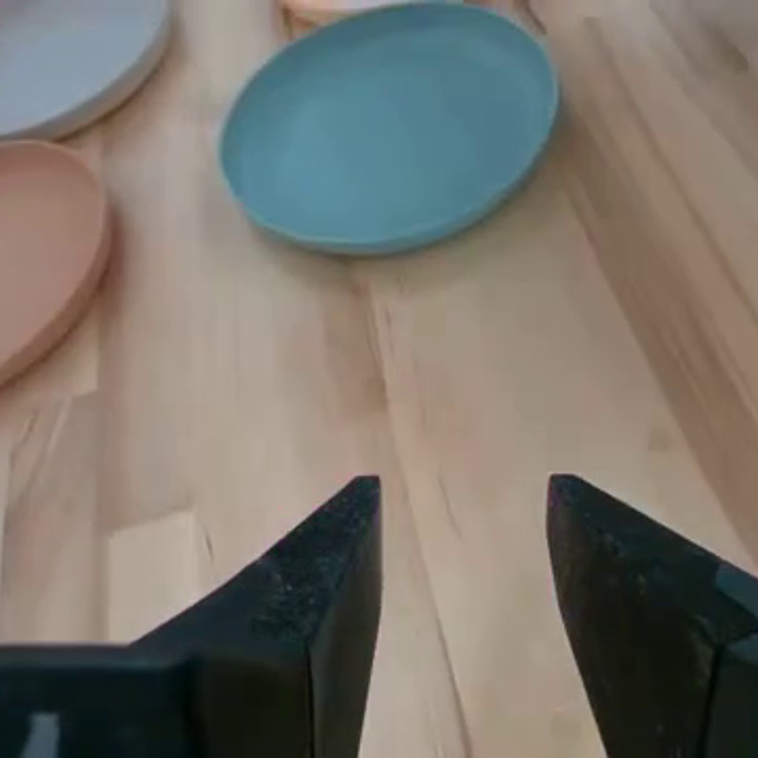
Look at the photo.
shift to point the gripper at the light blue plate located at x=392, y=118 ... left 2 cm, up 6 cm
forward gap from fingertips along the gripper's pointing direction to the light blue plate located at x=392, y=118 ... 31 cm
